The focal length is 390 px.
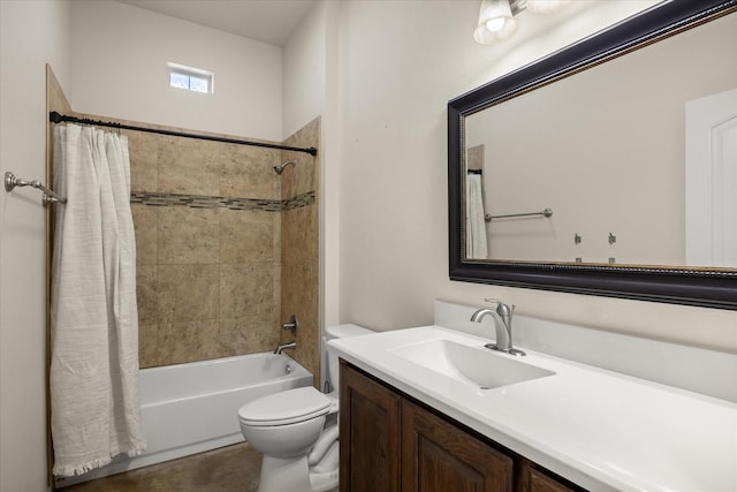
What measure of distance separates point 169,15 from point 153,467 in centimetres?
304

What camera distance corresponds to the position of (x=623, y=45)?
103cm

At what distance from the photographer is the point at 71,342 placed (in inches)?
74.0

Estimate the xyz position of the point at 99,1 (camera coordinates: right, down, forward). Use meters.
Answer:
(-1.83, -1.66, 2.64)

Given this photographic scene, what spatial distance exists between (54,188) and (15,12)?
2.72 ft

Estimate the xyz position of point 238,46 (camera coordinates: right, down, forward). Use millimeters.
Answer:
(-1045, -1607, 3123)

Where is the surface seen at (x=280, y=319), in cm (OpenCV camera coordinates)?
(-73, 61, 322)

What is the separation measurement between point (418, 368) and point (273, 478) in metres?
1.18

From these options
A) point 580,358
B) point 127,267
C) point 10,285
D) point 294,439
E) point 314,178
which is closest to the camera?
point 580,358

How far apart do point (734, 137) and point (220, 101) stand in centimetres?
309

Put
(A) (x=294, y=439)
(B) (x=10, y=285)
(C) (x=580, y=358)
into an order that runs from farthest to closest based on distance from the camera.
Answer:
(A) (x=294, y=439) > (B) (x=10, y=285) > (C) (x=580, y=358)

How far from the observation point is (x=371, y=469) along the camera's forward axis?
1.17 metres

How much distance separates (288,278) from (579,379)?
7.96ft

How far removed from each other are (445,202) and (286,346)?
6.00 feet

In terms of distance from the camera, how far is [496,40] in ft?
4.48

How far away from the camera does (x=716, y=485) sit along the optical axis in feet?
1.73

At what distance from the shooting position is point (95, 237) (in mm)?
1975

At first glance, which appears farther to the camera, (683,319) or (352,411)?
(352,411)

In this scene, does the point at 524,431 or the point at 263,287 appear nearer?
the point at 524,431

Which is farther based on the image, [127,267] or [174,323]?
[174,323]

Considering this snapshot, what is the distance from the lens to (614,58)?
106cm

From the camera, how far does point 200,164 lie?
297cm

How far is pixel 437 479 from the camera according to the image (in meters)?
0.91
